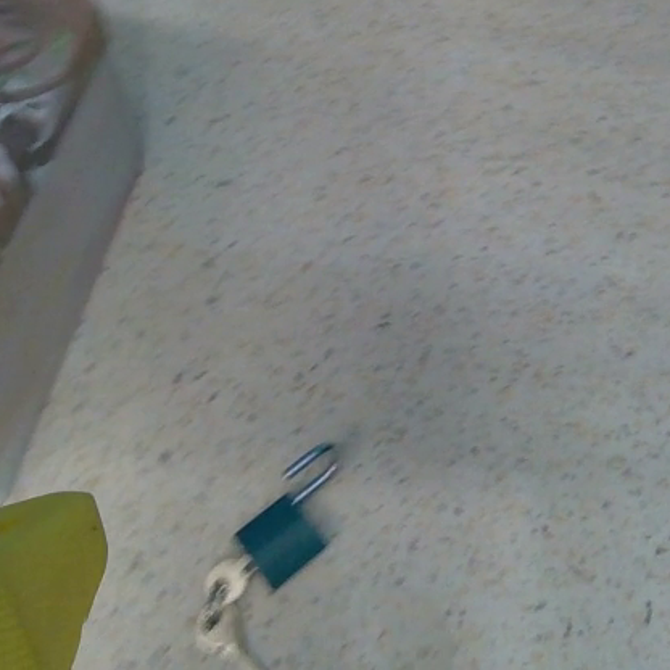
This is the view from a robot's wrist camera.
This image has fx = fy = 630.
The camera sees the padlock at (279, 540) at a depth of 22.1 centimeters.
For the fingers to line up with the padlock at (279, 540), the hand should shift 4.6 centimeters to the left.
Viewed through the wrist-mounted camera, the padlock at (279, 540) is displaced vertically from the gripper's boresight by 10.5 centimeters down.
